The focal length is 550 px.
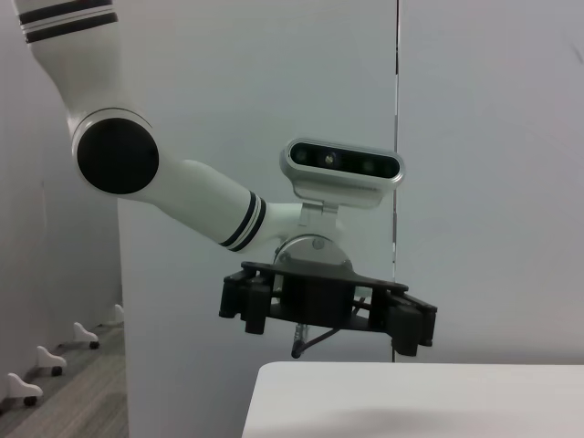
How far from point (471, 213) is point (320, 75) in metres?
0.284

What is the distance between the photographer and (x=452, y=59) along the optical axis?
0.745 meters

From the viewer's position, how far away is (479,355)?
0.807 m

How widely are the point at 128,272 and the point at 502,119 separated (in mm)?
568

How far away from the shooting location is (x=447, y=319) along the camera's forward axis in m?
0.801

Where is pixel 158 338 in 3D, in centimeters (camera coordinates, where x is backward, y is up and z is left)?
(-81.9, -17.5, 20.6)

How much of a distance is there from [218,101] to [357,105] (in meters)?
0.190

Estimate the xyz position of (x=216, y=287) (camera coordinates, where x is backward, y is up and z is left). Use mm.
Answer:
(-803, -98, 118)

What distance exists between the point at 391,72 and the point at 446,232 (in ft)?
0.768

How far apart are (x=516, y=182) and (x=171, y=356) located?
0.554m

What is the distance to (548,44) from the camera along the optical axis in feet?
2.423

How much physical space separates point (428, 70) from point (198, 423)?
0.608 m

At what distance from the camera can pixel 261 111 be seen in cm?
76.0

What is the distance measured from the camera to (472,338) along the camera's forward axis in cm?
80.4

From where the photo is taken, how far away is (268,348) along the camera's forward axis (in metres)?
0.814

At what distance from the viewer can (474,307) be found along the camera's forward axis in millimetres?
797

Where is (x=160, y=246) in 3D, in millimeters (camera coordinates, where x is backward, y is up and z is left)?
(-797, -38, 199)

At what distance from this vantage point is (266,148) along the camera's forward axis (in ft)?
2.522
